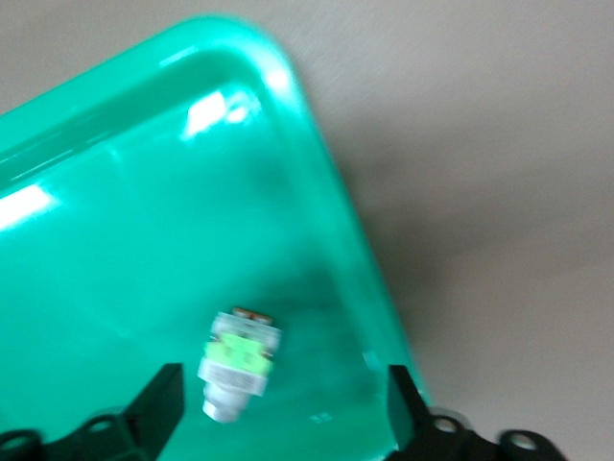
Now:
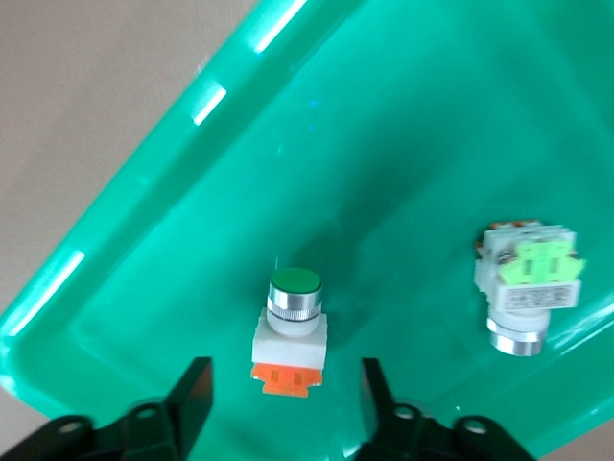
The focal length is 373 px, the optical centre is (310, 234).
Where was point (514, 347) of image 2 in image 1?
[215, 413]
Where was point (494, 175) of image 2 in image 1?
[243, 273]
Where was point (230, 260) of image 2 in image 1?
[20, 262]
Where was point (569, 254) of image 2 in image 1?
[262, 354]
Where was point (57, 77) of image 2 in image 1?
out of view
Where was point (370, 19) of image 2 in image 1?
[169, 127]
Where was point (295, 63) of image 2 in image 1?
[99, 137]
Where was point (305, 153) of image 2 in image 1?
[100, 203]
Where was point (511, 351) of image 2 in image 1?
[210, 413]
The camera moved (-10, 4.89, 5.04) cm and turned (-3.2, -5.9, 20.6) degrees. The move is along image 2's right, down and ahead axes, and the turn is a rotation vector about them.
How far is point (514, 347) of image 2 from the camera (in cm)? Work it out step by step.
In image 1: (215, 413)
Lens distortion: small
Corrected for the turn = (215, 413) rotated by (3.2, 5.9, -20.6) degrees = (318, 401)
Parallax in x = 318 − 514 = -196 px
Pixels from centre = 318 − 310 = 8 px
Depth = (focal length × move right − pixels from centre × move ahead) / parallax = (373 × (-10) − 8 × 5.04) / (-196) = (-3730 − 40.32) / (-196) = -3770.32 / (-196) = 19.2 cm
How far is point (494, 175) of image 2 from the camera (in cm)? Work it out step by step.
In image 1: (243, 273)
Lens distortion: small
Corrected for the turn = (243, 273) rotated by (3.2, 5.9, -20.6) degrees = (295, 266)
Parallax in x = 295 − 494 = -199 px
Pixels from centre = 295 − 310 = -15 px
Depth = (focal length × move right − pixels from centre × move ahead) / parallax = (373 × (-10) − (-15) × 5.04) / (-199) = (-3730 − (-75.6)) / (-199) = -3654.4 / (-199) = 18.4 cm
